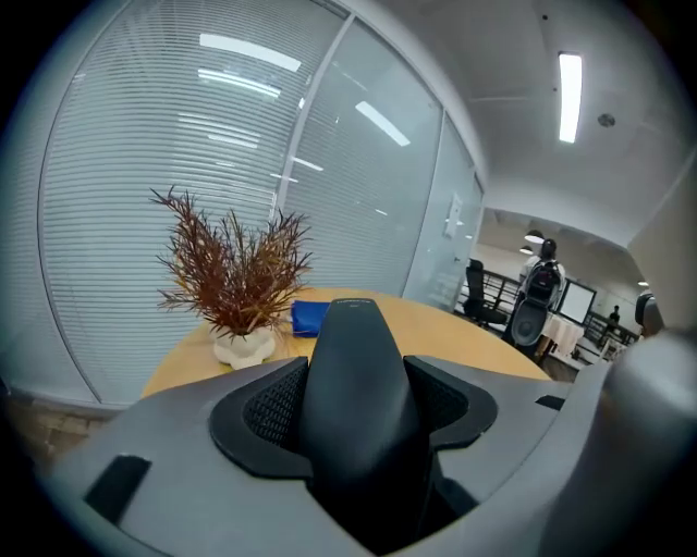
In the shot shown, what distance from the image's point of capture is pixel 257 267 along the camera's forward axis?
0.572ft

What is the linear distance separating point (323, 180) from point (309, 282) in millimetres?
461

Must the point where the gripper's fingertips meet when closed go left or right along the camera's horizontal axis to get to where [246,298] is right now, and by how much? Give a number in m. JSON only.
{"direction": "left", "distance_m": 0.130}

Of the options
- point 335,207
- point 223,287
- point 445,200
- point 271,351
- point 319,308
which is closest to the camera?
point 223,287

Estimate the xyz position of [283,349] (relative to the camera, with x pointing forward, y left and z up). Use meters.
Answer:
(0.291, 0.130, -0.140)

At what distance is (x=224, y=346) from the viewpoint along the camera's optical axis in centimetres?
19.6

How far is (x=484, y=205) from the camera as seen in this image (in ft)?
7.220

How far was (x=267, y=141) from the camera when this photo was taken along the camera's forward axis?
0.450 metres

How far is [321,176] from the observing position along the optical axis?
0.624 m

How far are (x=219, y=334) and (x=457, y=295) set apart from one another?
330.1cm

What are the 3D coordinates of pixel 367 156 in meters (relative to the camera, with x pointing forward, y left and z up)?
(0.711, -0.083, 0.609)

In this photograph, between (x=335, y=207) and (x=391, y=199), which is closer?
(x=335, y=207)

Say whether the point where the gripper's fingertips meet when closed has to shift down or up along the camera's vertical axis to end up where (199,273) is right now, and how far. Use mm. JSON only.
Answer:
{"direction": "up", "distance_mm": 58}

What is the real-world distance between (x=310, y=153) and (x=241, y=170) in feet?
0.906

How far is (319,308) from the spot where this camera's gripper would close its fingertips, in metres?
0.336

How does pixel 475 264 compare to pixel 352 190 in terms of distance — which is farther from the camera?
pixel 475 264

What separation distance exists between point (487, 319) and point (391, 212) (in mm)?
2008

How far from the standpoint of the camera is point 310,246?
2.322ft

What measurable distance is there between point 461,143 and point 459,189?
0.522 meters

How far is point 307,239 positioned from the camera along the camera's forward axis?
2.257ft

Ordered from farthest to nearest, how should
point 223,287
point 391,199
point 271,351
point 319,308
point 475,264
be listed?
1. point 475,264
2. point 391,199
3. point 319,308
4. point 271,351
5. point 223,287

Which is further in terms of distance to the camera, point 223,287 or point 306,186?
point 306,186

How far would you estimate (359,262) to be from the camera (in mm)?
920

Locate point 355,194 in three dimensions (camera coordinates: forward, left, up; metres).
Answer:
(0.753, -0.023, 0.409)

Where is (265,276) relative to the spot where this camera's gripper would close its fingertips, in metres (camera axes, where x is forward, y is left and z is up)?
(0.072, 0.109, 0.054)

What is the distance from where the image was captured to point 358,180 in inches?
28.93

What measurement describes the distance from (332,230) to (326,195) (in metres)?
0.160
